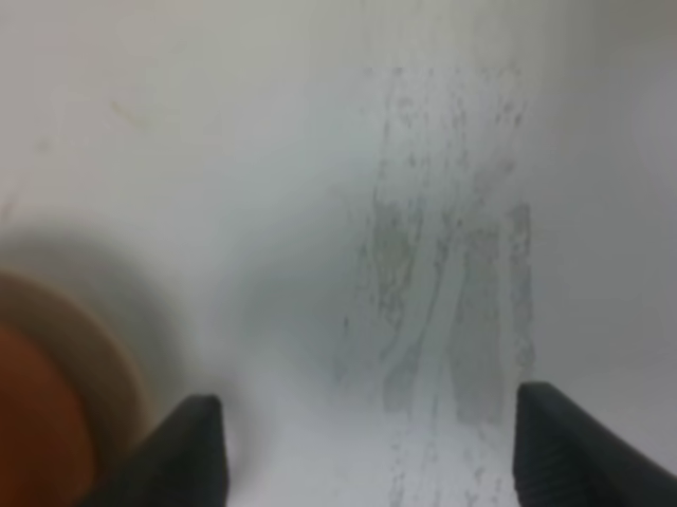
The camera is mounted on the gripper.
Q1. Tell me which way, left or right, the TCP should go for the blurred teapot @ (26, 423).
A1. Left

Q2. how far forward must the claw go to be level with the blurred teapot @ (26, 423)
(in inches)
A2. 1.4 in

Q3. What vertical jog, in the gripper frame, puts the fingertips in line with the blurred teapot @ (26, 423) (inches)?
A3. Down: 1.0 in

